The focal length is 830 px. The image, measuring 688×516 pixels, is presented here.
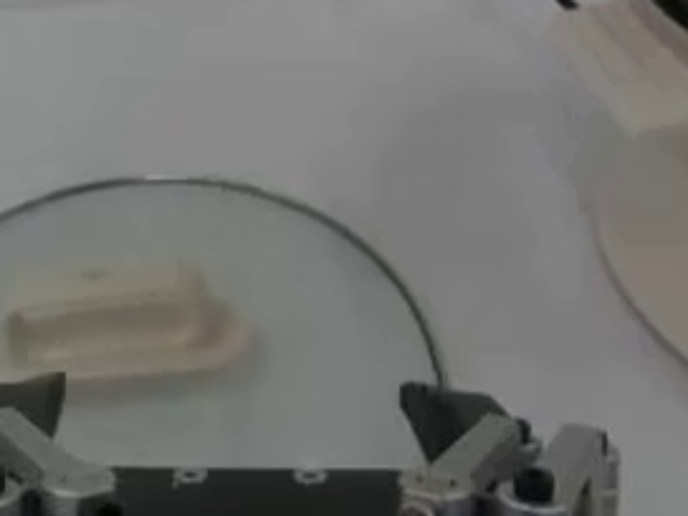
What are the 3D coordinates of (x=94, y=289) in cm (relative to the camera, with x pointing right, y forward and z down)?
(-9.9, 32.1, 1.3)

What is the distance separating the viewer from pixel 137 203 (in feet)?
1.468

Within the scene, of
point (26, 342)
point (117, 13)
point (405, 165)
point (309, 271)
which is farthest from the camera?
point (117, 13)

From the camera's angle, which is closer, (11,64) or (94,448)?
(94,448)

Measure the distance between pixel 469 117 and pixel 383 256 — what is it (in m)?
0.134

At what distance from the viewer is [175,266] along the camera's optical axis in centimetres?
33.1

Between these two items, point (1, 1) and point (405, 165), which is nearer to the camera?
point (405, 165)

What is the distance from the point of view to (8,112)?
0.517m

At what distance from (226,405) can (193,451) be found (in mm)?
26

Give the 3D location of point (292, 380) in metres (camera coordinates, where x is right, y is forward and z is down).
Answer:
(-0.024, 0.373, 0.053)

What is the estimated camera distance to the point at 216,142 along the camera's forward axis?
1.640 feet

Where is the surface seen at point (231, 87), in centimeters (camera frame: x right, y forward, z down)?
(-7.5, 54.4, -11.3)

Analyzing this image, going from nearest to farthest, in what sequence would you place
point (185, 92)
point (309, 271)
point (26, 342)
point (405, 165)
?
1. point (26, 342)
2. point (309, 271)
3. point (405, 165)
4. point (185, 92)

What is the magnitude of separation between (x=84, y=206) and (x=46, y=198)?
0.082 feet

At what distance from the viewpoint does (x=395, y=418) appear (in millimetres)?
365

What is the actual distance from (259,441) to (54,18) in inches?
16.28

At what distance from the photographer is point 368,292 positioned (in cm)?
41.4

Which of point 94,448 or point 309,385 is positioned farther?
point 309,385

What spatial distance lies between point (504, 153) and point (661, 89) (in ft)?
0.605

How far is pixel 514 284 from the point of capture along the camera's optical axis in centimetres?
42.5

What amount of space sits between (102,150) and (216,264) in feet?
0.422

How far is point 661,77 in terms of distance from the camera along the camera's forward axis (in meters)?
0.319

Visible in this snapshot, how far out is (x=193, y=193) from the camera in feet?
1.495
